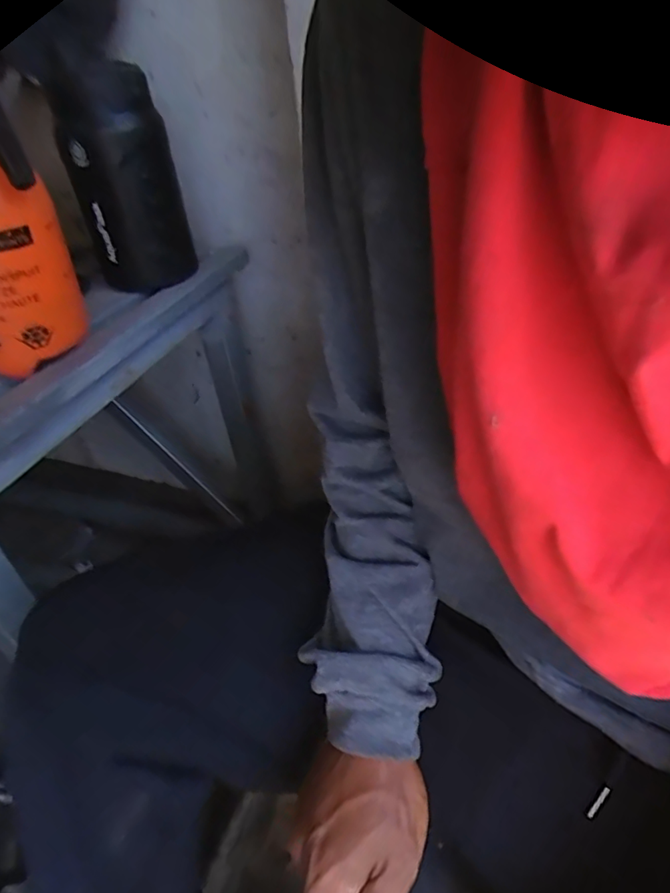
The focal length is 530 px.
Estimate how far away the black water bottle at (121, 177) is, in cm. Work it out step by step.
Edge pixels: (82, 66), (162, 290)
Real span ≈ 34.4 cm
Apparent span = √((162 - 82)² + (290 - 66)²) = 238 px
Distance from the camera = focal length · real span / apparent span = 530 · 34.4 / 238 = 76.6 cm
